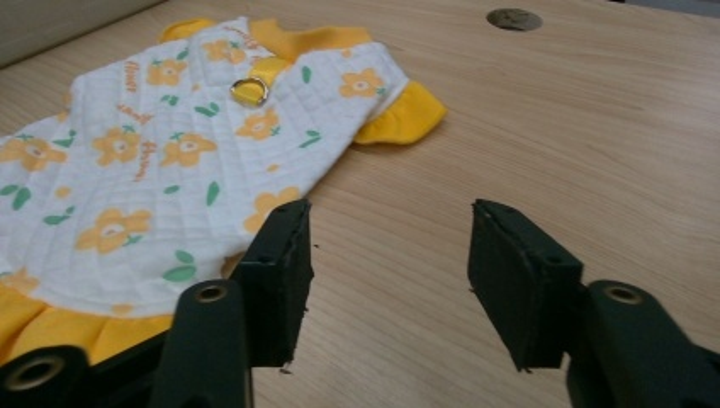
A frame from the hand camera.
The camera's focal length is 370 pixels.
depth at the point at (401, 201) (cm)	19.5
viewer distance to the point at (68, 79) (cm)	28.8
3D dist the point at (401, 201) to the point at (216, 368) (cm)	15.2
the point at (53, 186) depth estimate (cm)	19.8
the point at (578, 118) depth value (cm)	23.9
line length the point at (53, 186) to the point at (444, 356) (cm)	21.6
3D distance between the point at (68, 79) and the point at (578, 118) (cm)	37.7
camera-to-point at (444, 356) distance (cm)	14.2
